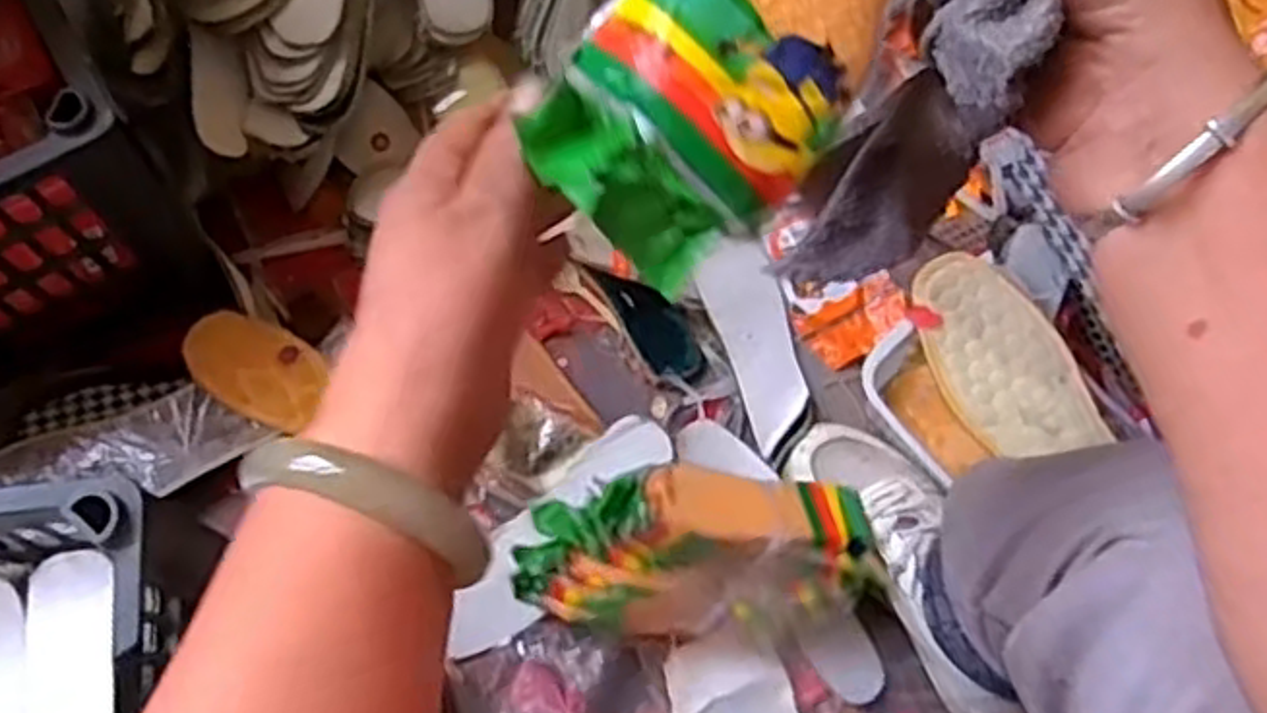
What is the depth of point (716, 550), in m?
0.667
